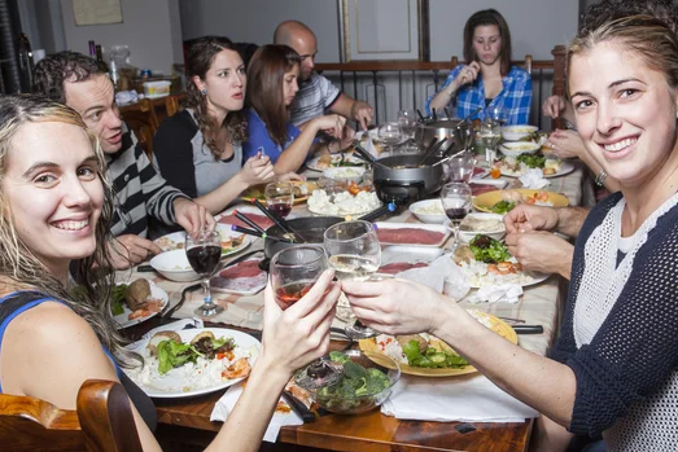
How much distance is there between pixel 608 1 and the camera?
192 centimetres

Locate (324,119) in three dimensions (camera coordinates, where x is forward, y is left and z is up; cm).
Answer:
(324, 7, 52)

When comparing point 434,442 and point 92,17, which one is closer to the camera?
point 434,442

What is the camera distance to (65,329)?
957 millimetres

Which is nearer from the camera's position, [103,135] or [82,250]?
[82,250]

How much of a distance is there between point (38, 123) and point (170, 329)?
1.89 feet

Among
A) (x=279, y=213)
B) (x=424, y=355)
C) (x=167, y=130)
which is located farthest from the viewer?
(x=167, y=130)

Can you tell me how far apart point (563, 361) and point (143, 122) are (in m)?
2.78

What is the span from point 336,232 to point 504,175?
1.77 metres

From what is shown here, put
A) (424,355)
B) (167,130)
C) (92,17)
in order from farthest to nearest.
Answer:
(92,17)
(167,130)
(424,355)

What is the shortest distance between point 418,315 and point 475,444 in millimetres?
233

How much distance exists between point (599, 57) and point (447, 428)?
27.7 inches

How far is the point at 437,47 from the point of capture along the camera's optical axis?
5.81m

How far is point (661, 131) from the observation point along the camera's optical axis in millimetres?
1176

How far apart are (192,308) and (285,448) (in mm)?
547

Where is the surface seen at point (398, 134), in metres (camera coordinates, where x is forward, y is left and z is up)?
(3.33, -0.30, 0.46)

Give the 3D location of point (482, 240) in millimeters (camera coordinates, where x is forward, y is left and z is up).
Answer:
(1886, -406, -40)

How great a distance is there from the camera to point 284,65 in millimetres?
3318

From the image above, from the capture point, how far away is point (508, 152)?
3264 mm

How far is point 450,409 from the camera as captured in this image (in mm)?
1165

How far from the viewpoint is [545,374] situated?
3.63 feet

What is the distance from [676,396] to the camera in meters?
1.14

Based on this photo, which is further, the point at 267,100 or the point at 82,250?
the point at 267,100
